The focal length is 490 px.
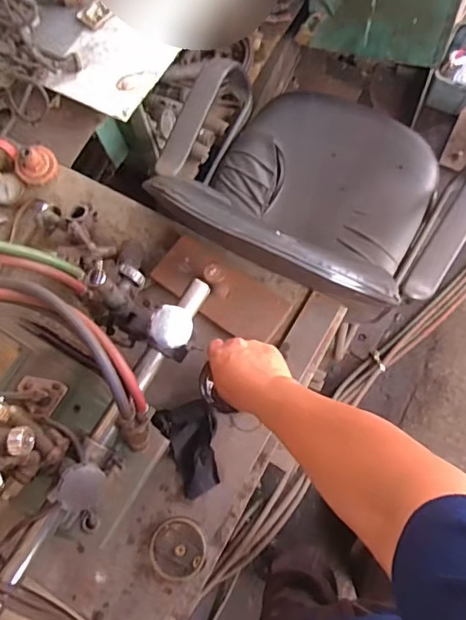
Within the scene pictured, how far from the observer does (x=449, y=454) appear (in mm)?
1364

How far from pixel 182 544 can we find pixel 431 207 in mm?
868

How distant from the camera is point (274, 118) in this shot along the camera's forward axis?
115.2 centimetres

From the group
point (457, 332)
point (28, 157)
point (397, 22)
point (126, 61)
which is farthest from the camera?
point (457, 332)

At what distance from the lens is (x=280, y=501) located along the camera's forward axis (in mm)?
1057

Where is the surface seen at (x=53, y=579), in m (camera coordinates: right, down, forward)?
(-0.264, 0.397, 0.730)

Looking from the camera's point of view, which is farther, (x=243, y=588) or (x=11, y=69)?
(x=243, y=588)

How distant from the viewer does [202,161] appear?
44.94 inches

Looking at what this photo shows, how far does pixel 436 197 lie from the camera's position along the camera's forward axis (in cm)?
112.2

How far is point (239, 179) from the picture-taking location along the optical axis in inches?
43.43

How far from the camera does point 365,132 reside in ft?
3.70

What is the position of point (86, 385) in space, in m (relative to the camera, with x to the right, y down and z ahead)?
(-0.202, 0.104, 0.680)

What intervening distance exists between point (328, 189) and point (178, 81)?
0.43m

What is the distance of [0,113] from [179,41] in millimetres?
408

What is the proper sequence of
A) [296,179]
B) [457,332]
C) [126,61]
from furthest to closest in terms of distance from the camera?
[457,332] → [296,179] → [126,61]

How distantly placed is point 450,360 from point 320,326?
80.9 centimetres

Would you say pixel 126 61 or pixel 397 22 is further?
pixel 397 22

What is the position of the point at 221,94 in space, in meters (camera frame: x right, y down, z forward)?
(-0.028, -0.528, 1.196)

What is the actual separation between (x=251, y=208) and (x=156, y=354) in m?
0.57

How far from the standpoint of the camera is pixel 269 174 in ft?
3.64

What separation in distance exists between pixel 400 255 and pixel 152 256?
551mm

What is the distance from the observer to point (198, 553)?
70.1 cm
